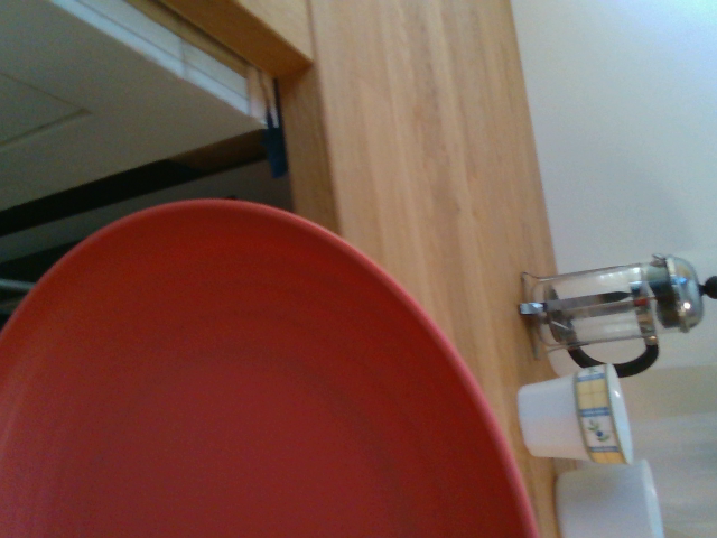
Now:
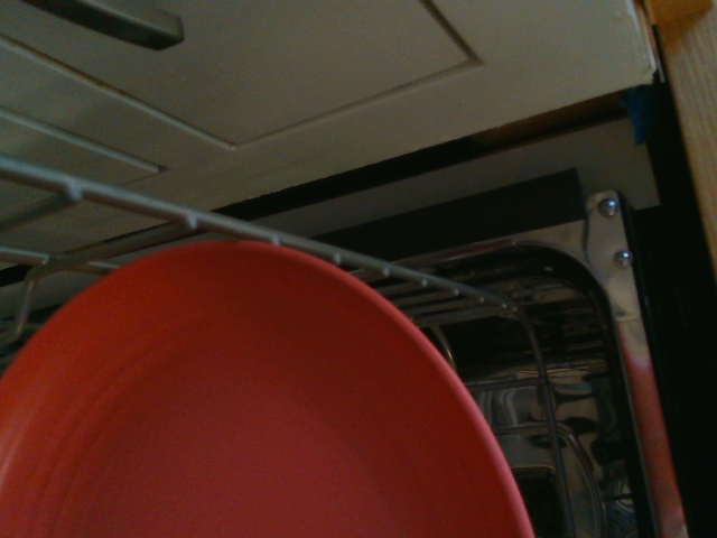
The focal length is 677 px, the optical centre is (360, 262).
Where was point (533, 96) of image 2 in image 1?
[171, 137]
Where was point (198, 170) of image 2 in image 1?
out of view
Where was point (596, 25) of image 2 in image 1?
[170, 86]
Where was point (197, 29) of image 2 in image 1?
out of view
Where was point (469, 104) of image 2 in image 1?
[117, 142]
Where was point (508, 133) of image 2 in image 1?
[196, 162]
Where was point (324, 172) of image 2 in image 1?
[31, 193]
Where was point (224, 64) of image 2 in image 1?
out of view
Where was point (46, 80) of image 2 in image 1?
out of view
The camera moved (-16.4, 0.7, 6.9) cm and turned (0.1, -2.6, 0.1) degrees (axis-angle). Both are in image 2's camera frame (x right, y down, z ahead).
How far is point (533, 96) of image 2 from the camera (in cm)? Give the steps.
Same point in image 1: (171, 137)
Lens distortion: small
With the camera's turn undone = (171, 137) rotated by (-0.1, 2.6, -0.1) degrees = (204, 140)
Disparity in x = 204 - 533 = -329 px
Pixels from centre = 204 - 360 = -156 px
Depth = (focal length * move right - pixels from centre * move ahead) / disparity = (677 * (-16.4) - (-156) * 6.9) / (-329) = (-11102.8 - (-1076.4)) / (-329) = -10026.4 / (-329) = 30.5 cm
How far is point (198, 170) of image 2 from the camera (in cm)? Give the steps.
Same point in image 1: out of view, so can't triangulate
Depth by eye ~ 33.9 cm
